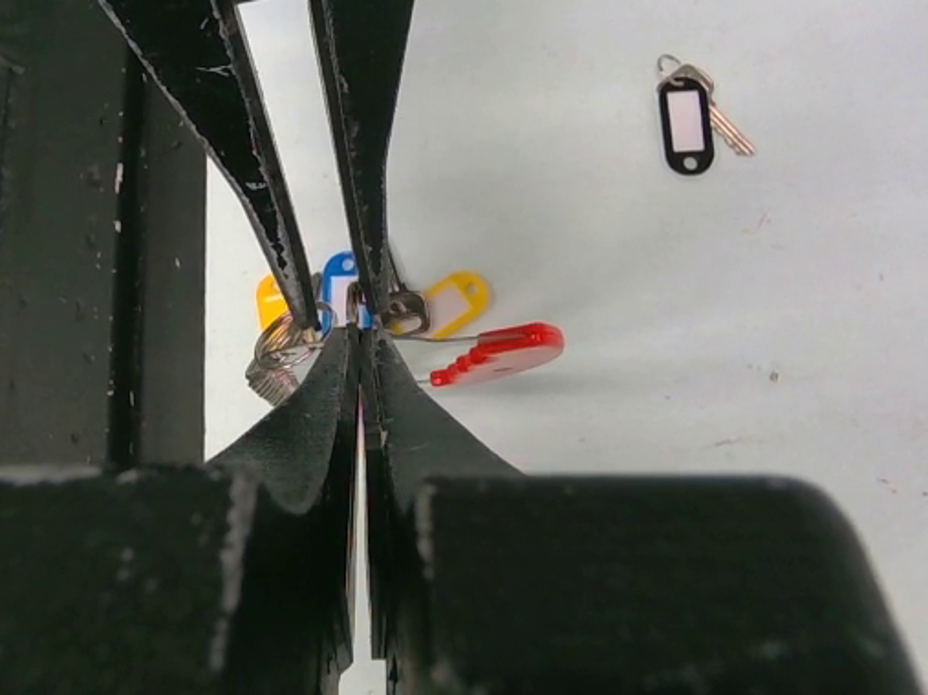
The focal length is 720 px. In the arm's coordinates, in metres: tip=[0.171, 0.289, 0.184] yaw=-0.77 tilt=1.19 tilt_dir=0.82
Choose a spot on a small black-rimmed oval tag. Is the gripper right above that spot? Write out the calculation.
Small black-rimmed oval tag: at (685, 123)
Going straight down, the gripper lands at: (383, 414)
Error right in the image ≈ 0.141 m
Error up in the image ≈ 0.131 m
Image right, in the arm's axes = (cos(yaw), sin(yaw)) = (cos(-0.77), sin(-0.77)) = (0.718, -0.696)
Image up, in the arm's axes = (-sin(yaw), cos(yaw)) = (0.696, 0.718)
Move = error right × image right + error up × image up = 0.141 × (0.718, -0.696) + 0.131 × (0.696, 0.718) = (0.192, -0.004) m
New position = tip + move = (0.171, 0.289) + (0.192, -0.004) = (0.363, 0.285) m
Length of the move = √(0.192² + (-0.004)²) = 0.192 m
Lined up (within 0.02 m)? 0.192 ≥ 0.02, so no
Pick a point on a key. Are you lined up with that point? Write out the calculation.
Key: at (685, 72)
Going straight down, the gripper lands at: (383, 414)
Error right in the image ≈ 0.145 m
Error up in the image ≈ 0.157 m
Image right, in the arm's axes = (cos(yaw), sin(yaw)) = (cos(-0.77), sin(-0.77)) = (0.718, -0.696)
Image up, in the arm's axes = (-sin(yaw), cos(yaw)) = (0.696, 0.718)
Move = error right × image right + error up × image up = 0.145 × (0.718, -0.696) + 0.157 × (0.696, 0.718) = (0.213, 0.012) m
New position = tip + move = (0.171, 0.289) + (0.213, 0.012) = (0.384, 0.301) m
Length of the move = √(0.213² + 0.012²) = 0.213 m
Lined up (within 0.02 m)? 0.213 ≥ 0.02, so no
